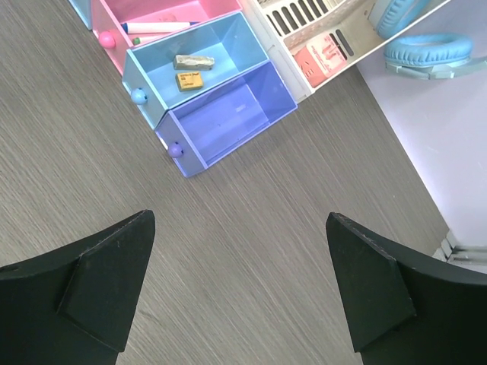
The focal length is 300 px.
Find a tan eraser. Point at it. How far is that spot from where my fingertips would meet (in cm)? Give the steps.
Where the fingertips would meet: pixel (238, 218), depth ≈ 14.9 cm
Tan eraser: pixel (183, 62), depth ≈ 39.2 cm
Ahead = object depth − fingertip depth = 39.2 − 14.9 = 24.3 cm
Right of the fingertips ≈ -7.7 cm
Down from the fingertips ≈ -17.6 cm
Straight-line distance = √(ahead² + right² + down²) = √(24.3² + (-7.7)² + (-17.6)²) = 31.0 cm
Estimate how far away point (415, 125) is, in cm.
58.0
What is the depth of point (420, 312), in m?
0.07
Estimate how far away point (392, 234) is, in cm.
55.2
